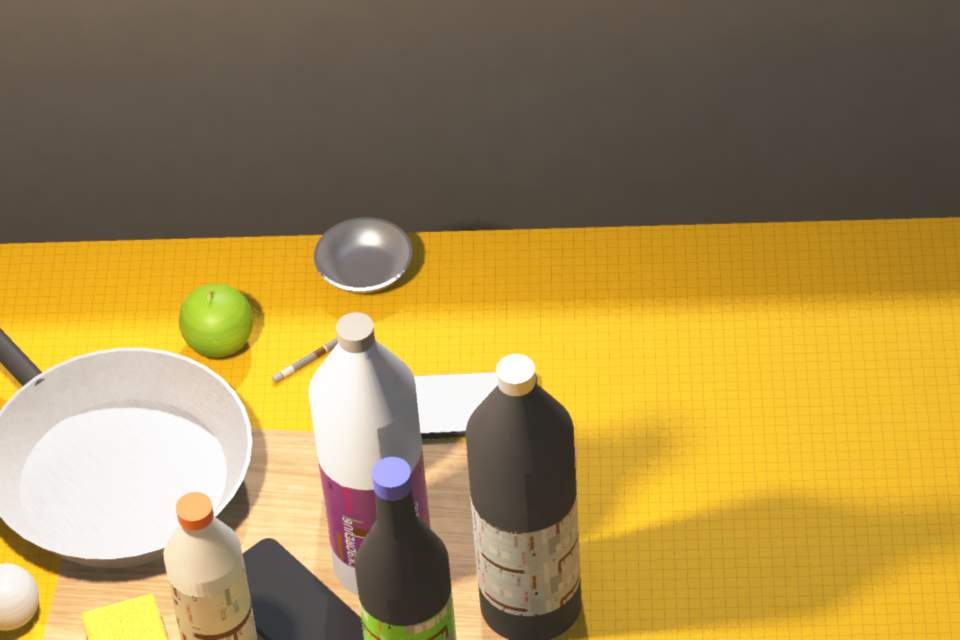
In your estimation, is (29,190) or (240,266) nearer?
(240,266)

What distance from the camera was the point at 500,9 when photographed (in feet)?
10.392

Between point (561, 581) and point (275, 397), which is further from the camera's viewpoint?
point (275, 397)

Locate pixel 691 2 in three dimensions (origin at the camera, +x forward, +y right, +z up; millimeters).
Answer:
(3158, 206, 309)

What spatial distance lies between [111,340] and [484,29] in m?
0.491

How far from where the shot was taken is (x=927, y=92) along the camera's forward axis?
324.8cm

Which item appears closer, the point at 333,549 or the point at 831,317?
the point at 333,549

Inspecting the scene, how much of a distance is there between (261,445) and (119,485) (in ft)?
0.435

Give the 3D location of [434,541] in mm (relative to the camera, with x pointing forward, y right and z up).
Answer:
(2584, -36, -176)

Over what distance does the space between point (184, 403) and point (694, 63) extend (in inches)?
25.30

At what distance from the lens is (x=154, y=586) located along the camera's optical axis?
9.284ft

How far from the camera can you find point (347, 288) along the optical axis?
3015 mm

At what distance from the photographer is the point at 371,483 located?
2.685m

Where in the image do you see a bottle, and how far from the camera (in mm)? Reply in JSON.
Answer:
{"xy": [402, 566], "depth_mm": 2564}

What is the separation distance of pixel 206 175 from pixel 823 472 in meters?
0.805

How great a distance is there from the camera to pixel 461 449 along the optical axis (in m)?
2.913

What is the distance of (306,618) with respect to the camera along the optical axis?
2789mm

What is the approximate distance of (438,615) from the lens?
102.86 inches
